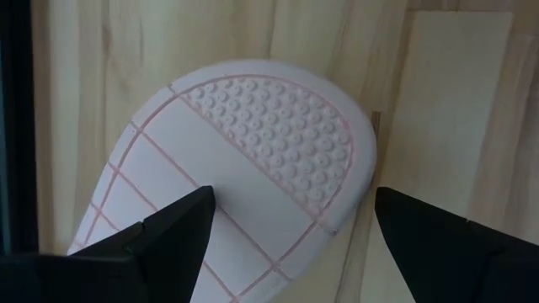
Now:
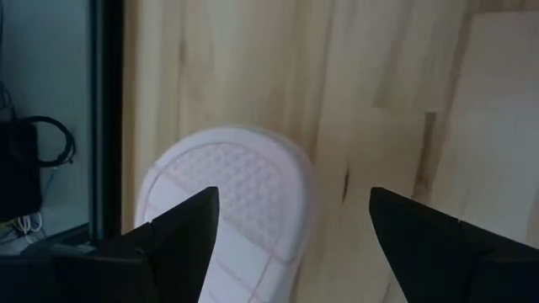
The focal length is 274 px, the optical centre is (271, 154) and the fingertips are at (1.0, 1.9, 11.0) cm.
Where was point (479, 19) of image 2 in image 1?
[420, 16]
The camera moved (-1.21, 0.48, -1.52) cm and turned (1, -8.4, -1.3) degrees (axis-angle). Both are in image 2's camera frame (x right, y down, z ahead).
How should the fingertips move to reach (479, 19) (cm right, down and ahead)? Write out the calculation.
In image 1: (420, 16)
Lens distortion: small
With the camera's turn undone = (420, 16) rotated by (-1, 8.4, 1.3) degrees = (479, 13)
Shift in y = 13 − 19 = -6 px, too small to triangulate
Depth ≈ 13.7 cm
Right of the camera ≈ 10.6 cm
Down from the camera ≈ -6.8 cm
From the fingertips = (right, down, depth) − fingertips = (10.6, -6.8, 13.7) − (1.0, 1.9, 11.0) = (9.6, -8.7, 2.7) cm
Between the fingers? no
